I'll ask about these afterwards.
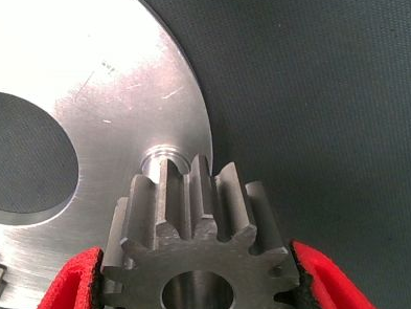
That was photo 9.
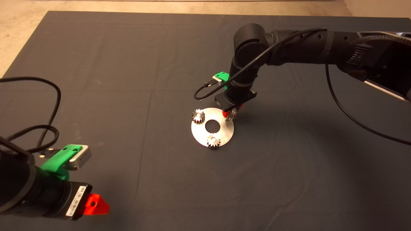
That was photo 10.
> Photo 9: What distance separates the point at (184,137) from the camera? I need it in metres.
Maybe 0.125 m.
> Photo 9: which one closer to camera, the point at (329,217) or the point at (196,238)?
the point at (196,238)
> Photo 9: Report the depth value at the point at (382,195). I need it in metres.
Roughly 0.148 m from the viewpoint.
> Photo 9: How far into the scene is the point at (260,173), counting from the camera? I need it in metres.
It's about 0.141 m away.
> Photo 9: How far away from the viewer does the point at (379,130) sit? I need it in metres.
That's 0.136 m.
